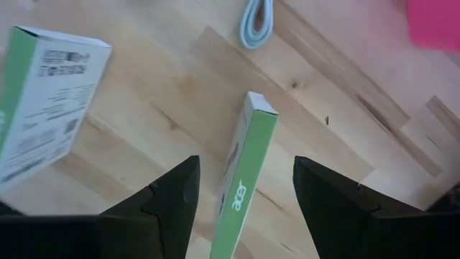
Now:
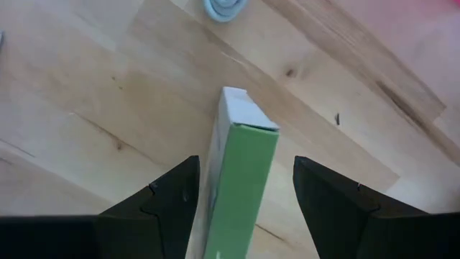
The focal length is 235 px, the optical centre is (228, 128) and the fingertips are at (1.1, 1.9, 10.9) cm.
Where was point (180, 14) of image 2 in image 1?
[224, 43]
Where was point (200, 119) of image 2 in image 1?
[230, 113]
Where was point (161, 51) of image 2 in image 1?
[209, 65]
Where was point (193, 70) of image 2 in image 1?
[229, 79]
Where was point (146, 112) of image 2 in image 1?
[194, 105]
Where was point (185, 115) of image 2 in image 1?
[220, 109]
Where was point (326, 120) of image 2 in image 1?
[319, 120]
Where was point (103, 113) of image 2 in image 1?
[166, 103]
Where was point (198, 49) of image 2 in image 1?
[234, 65]
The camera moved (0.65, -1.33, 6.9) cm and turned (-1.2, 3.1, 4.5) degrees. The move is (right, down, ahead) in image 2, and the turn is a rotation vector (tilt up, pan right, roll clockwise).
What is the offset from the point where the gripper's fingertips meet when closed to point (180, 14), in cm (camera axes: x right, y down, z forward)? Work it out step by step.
Same point in image 1: (224, 43)
Lens distortion: small
With the camera's turn undone = (224, 43) rotated by (1.2, -3.1, -4.5) degrees = (204, 38)
Disparity in x = 204 - 180 = 24 px
Pixels from centre = 204 - 228 = -24 px
Depth = (focal length × move right - pixels from centre × move ahead) / disparity = (235 × 0.65 - (-24) × 6.9) / 24 = (152.75 - (-165.6)) / 24 = 318.35 / 24 = 13.3 cm
Right of the camera = (x - centre x) × depth / focal length = (180 - 228) × 13.3 / 235 = -2.7 cm
Down from the camera = (y - centre y) × depth / focal length = (14 - 128) × 13.3 / 235 = -6.5 cm
From the fingertips = (right, down, depth) - fingertips = (-2.7, -6.5, 13.3) - (1.1, 1.9, 10.9) = (-3.8, -8.4, 2.4) cm
Would closing now pinch that exact spot? no
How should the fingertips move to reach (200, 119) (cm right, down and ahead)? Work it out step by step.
Same point in image 1: (230, 113)
Lens distortion: small
With the camera's turn undone = (230, 113) rotated by (1.2, -3.1, -4.5) degrees = (216, 108)
Disparity in x = 216 - 200 = 16 px
Pixels from centre = 216 - 228 = -12 px
Depth = (focal length × move right - pixels from centre × move ahead) / disparity = (235 × 0.65 - (-12) × 6.9) / 16 = (152.75 - (-82.8)) / 16 = 235.55 / 16 = 14.7 cm
Right of the camera = (x - centre x) × depth / focal length = (200 - 228) × 14.7 / 235 = -1.8 cm
Down from the camera = (y - centre y) × depth / focal length = (119 - 128) × 14.7 / 235 = -0.6 cm
From the fingertips = (right, down, depth) - fingertips = (-1.8, -0.6, 14.7) - (1.1, 1.9, 10.9) = (-2.9, -2.5, 3.8) cm
Would closing now pinch that exact spot? no
